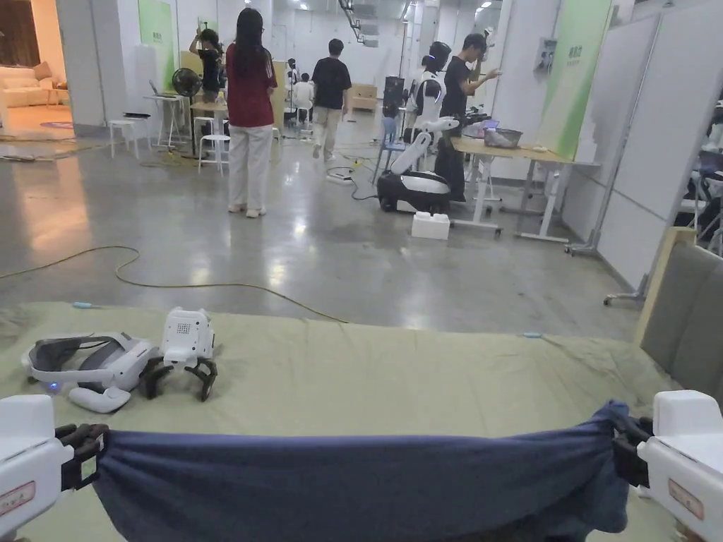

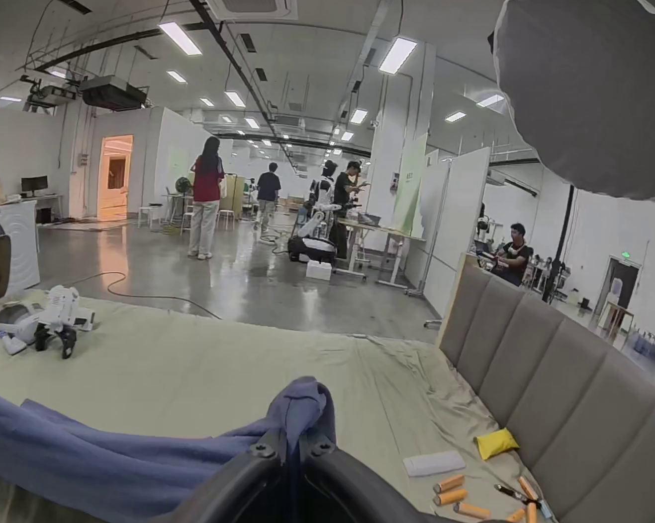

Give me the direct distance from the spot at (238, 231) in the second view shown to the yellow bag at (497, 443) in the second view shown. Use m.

5.93

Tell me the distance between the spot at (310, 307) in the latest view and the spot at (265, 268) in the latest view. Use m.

1.23

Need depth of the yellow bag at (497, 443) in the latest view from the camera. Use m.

0.51

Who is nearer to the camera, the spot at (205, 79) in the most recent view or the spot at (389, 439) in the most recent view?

spot at (389, 439) in the most recent view

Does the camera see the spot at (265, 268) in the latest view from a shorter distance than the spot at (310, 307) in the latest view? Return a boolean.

false

